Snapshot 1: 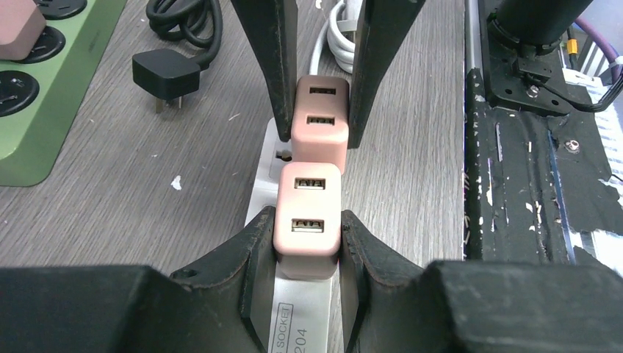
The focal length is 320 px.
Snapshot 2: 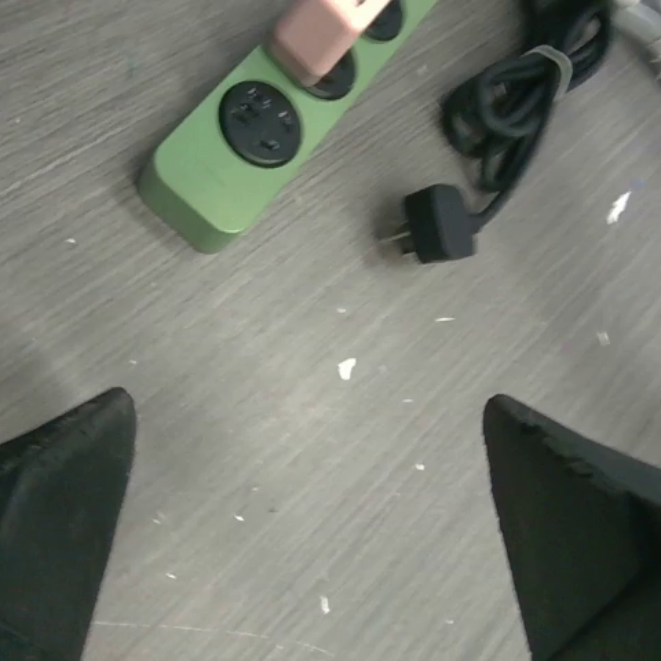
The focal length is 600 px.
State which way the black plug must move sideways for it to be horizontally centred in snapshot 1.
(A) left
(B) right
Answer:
B
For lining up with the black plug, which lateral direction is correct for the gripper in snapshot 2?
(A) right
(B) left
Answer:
A
